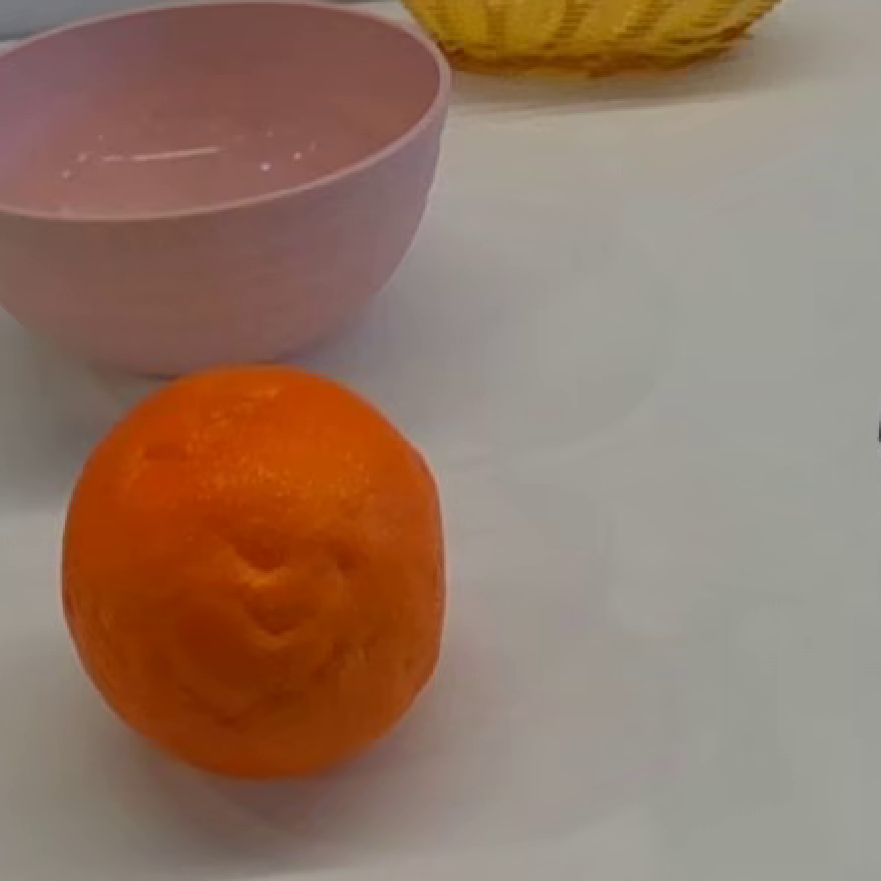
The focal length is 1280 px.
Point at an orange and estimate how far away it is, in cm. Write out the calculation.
Pixel: (256, 542)
Opposite edges: (252, 368), (252, 776)
Size in pixels = 776 - 368 = 408 px
True size ≈ 7.6 cm
Depth = focal length × true size / size in pixels = 1280 × 7.6 / 408 = 23.8 cm
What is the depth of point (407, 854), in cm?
24.3
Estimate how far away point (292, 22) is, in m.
0.404
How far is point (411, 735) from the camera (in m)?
0.266
